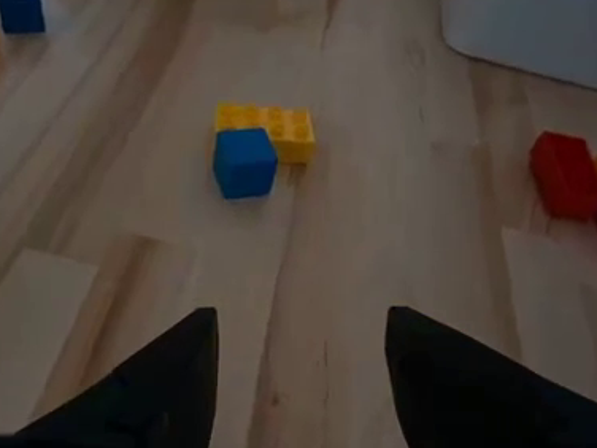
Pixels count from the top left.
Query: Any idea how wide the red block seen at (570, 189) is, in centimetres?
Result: Approximately 4.0 centimetres.
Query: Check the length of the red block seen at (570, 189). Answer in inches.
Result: Best guess, 2.7 inches.
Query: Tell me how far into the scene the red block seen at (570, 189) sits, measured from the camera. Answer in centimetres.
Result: 33.6 centimetres.
